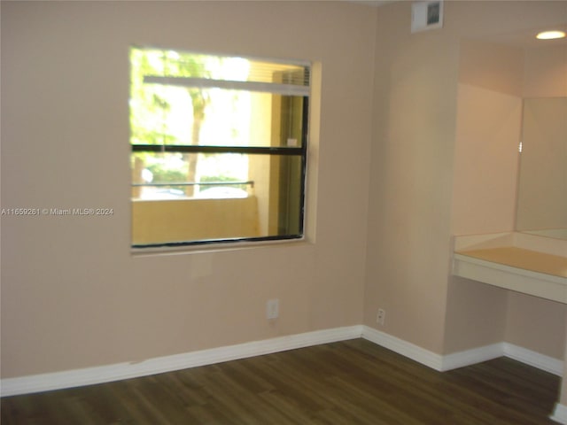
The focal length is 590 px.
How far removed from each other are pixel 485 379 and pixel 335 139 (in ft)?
6.50

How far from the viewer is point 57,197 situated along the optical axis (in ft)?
11.2

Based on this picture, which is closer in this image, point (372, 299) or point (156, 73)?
point (156, 73)

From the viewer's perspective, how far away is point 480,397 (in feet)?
12.0

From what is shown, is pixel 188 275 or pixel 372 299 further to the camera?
pixel 372 299

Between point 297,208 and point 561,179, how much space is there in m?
1.85

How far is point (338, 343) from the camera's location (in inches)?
179

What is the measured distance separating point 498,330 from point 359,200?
55.6 inches

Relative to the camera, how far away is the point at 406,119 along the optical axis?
4.29 m

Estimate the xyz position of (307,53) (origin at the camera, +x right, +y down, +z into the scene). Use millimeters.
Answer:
(174, -1133, 4199)

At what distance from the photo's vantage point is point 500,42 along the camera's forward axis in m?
3.98

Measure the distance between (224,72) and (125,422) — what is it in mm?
2271

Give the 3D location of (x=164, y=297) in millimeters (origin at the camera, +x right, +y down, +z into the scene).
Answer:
(-769, 546, 3803)

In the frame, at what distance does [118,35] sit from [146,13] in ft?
0.75

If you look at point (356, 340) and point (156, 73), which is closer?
point (156, 73)

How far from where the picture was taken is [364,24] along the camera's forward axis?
4.43 meters

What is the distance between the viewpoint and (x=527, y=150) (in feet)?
13.8

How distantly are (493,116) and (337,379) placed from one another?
2.10 meters

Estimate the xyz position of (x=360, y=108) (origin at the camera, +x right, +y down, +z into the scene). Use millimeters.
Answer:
(585, -795, 4500)

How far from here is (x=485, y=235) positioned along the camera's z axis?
4.14 meters

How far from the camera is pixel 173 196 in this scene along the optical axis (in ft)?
12.9
